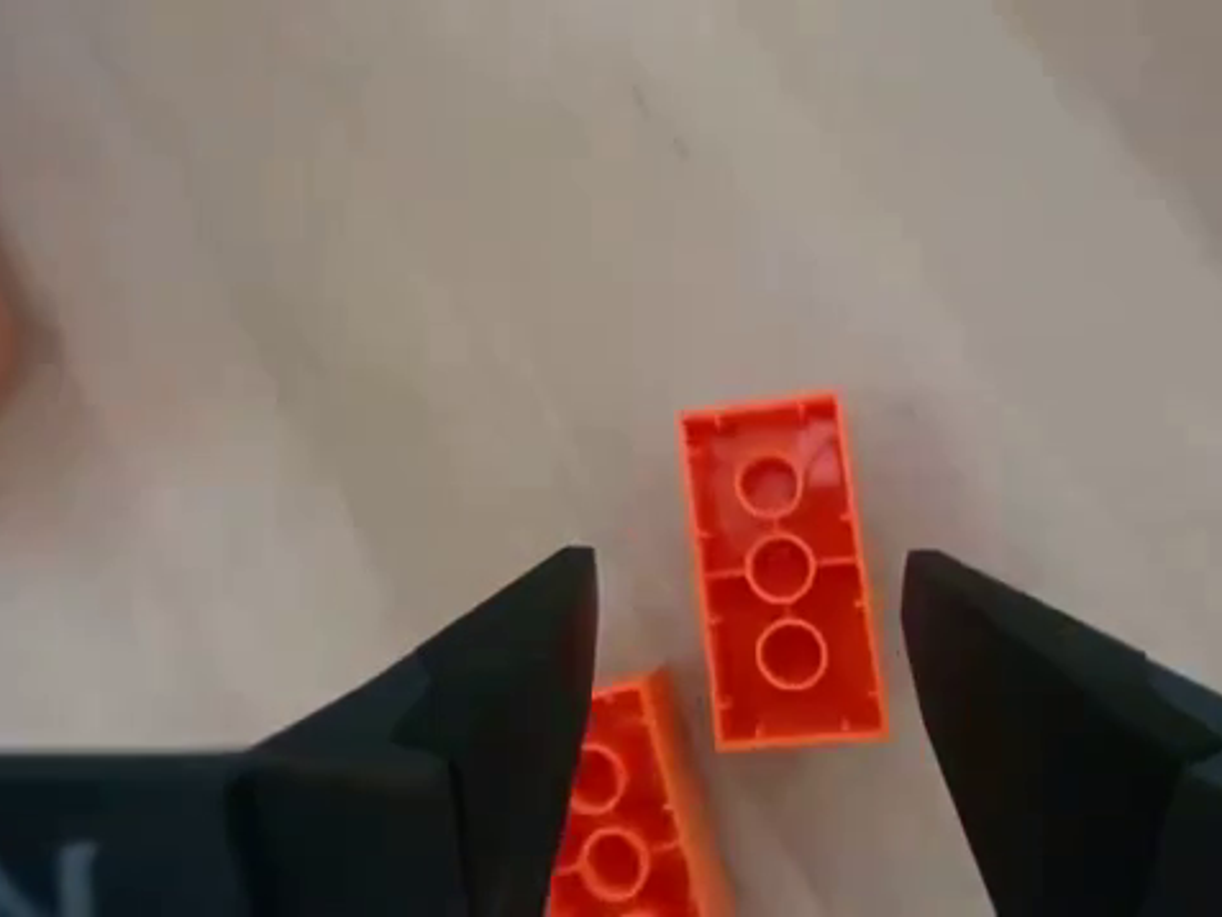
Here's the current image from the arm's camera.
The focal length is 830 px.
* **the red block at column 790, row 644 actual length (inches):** 2.4
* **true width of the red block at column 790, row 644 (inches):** 1.2
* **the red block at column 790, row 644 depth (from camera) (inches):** 6.0
